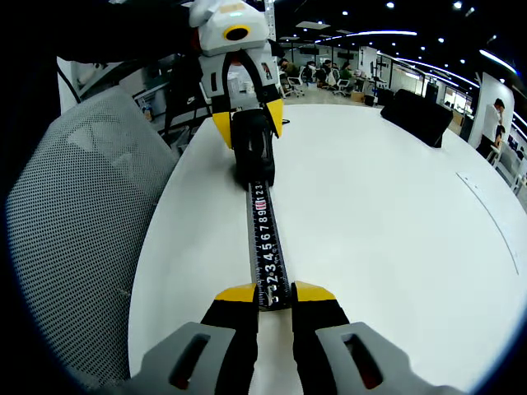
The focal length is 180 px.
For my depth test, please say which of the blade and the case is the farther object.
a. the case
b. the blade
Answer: a. the case
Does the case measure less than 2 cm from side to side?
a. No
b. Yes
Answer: a. No
